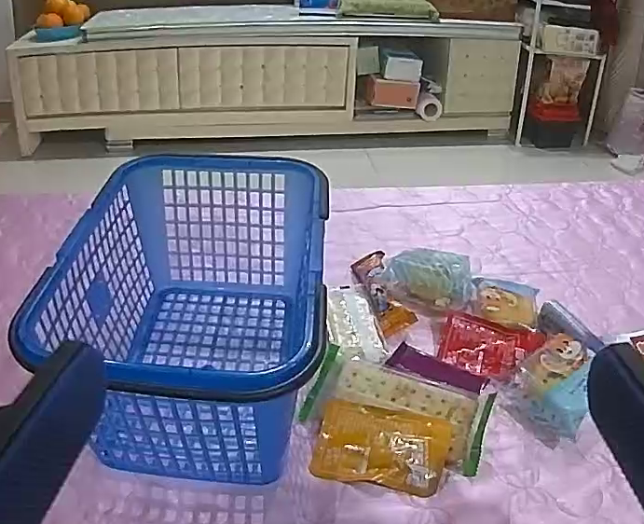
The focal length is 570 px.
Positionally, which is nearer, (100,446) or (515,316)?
(100,446)

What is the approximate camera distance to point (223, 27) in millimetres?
1572

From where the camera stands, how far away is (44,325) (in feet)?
1.025

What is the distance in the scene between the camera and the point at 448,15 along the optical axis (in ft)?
5.619

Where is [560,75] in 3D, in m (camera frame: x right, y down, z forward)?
(0.819, -0.620, 1.758)

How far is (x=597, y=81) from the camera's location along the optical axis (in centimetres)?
178.3

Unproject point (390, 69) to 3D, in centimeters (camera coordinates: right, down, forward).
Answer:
(21.8, -61.3, 175.0)

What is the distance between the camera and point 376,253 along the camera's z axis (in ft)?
1.789

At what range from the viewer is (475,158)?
179.2cm

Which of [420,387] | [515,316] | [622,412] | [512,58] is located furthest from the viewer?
[512,58]

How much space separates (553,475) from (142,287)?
0.362 metres

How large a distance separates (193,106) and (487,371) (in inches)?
58.30

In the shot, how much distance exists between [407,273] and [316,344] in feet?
0.746

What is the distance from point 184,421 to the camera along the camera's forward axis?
29.8 centimetres

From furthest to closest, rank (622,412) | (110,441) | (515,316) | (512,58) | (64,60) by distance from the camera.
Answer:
(512,58)
(64,60)
(515,316)
(110,441)
(622,412)

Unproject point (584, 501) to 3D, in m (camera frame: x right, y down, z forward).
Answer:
(0.176, 0.171, 0.340)

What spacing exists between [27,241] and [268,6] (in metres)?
1.465

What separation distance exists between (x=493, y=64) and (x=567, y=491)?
1.686 m

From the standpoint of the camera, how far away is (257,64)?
165.4cm

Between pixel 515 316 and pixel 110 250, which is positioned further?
pixel 515 316

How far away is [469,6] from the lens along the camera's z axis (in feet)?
5.586

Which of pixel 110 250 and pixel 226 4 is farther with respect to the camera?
pixel 226 4

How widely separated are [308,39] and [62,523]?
1568mm
